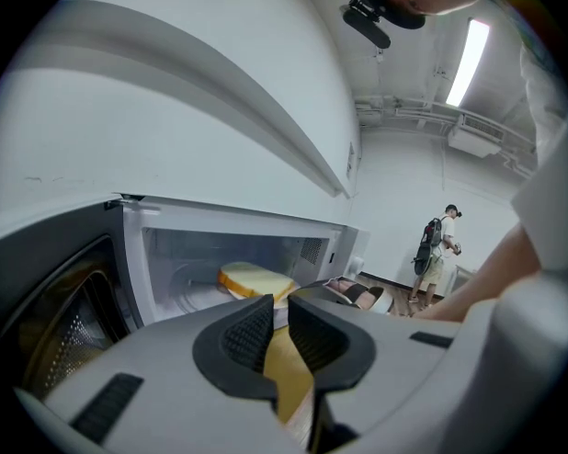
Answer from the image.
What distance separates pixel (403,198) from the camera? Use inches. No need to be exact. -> 87 inches
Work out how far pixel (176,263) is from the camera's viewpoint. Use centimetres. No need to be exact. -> 32 centimetres
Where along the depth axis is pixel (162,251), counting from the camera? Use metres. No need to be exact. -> 0.29 metres
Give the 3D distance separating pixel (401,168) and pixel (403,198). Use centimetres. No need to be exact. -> 62 centimetres
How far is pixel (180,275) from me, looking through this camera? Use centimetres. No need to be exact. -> 29 centimetres
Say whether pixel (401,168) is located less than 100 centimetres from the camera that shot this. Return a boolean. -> False
